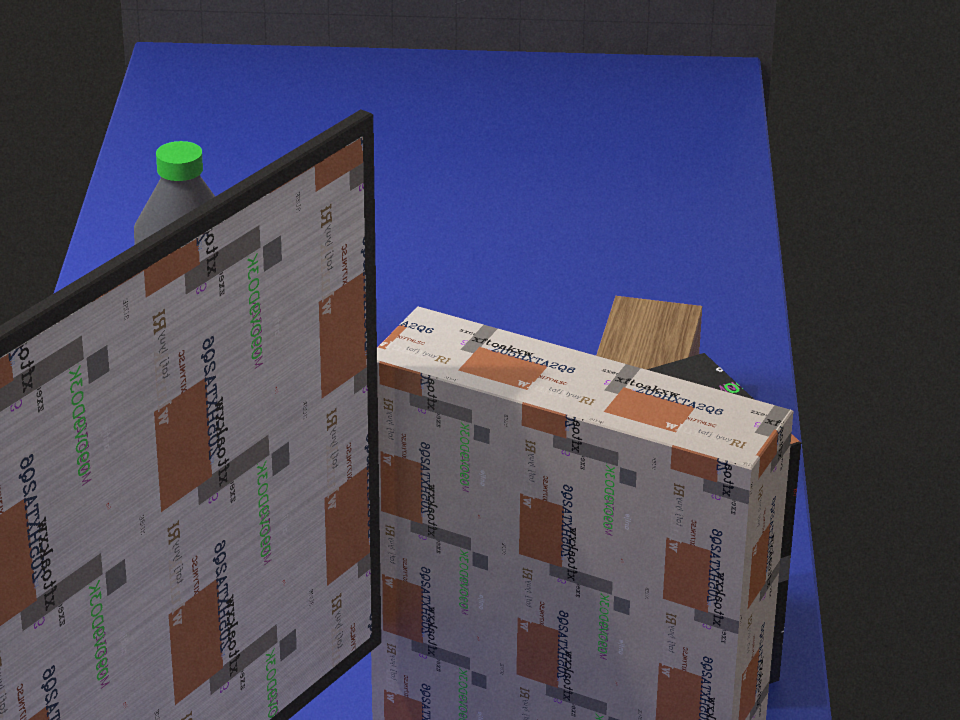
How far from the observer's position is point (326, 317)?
1.293 meters

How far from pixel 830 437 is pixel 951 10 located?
50.93 inches

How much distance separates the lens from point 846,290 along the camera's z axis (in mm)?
3693

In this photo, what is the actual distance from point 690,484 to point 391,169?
83.8 centimetres

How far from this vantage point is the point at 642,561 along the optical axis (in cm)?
134.2

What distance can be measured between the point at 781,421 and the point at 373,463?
0.706 feet

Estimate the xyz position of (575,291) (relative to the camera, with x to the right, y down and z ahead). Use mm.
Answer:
(70, -50, 1944)

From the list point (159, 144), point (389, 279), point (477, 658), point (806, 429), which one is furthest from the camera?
point (806, 429)

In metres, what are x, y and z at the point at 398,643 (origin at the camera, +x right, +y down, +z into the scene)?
(-0.045, 0.155, 1.452)

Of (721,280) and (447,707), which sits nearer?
(447,707)

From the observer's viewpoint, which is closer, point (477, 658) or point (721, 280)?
point (477, 658)

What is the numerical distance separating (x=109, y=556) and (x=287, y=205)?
0.182 metres

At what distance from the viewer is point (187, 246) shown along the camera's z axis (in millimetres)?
1182

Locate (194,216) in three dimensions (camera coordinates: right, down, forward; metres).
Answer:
(-0.127, -0.064, 1.183)

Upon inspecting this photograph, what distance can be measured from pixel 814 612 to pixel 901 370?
75.96 inches

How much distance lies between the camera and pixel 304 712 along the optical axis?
155.2 centimetres

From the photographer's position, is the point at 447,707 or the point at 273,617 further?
the point at 447,707

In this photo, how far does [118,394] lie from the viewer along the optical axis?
117.7 cm

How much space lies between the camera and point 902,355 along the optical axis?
3.556 meters

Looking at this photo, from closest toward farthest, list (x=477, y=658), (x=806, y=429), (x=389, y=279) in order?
(x=477, y=658) → (x=389, y=279) → (x=806, y=429)

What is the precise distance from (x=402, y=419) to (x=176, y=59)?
952 mm

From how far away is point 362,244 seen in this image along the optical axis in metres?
1.297

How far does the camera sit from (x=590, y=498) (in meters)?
1.336
